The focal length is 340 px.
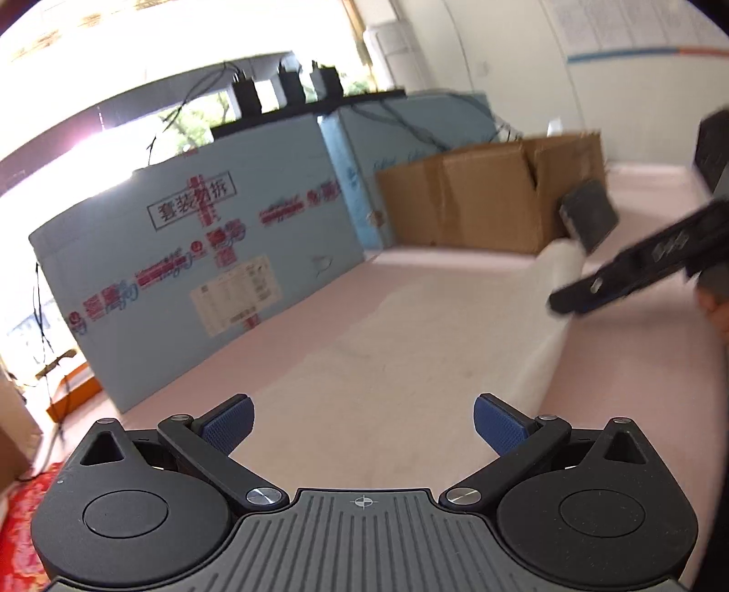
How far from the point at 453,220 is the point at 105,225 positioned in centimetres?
49.3

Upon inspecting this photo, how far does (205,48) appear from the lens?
2474mm

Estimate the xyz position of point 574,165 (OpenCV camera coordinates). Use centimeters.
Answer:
(28.3, -20.1, 36.5)

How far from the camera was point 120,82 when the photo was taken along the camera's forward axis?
215.7 cm

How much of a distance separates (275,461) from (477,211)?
395 mm

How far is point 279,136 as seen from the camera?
467 millimetres

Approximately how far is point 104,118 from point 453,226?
12.350 feet

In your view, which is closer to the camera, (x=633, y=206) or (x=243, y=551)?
(x=243, y=551)

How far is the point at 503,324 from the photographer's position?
0.923ft

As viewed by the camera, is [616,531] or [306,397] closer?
[616,531]

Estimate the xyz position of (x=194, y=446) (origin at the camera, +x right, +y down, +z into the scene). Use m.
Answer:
(-0.046, 0.036, 0.079)

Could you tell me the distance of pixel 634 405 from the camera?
0.520 ft

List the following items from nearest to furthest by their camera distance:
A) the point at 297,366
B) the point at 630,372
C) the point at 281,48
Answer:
the point at 630,372, the point at 297,366, the point at 281,48

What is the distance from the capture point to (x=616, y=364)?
19.3cm

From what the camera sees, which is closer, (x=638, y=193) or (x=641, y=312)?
(x=641, y=312)

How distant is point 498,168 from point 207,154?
0.393 m

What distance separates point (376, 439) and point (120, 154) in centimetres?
372.5

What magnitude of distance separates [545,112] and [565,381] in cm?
218.4

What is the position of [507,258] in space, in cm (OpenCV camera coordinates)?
(19.0, -7.4, 42.3)

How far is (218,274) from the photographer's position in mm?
446

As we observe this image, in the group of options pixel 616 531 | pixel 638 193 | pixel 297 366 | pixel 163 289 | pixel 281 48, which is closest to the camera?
pixel 616 531

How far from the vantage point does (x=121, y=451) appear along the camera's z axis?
0.066 m

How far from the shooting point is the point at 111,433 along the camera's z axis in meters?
0.073
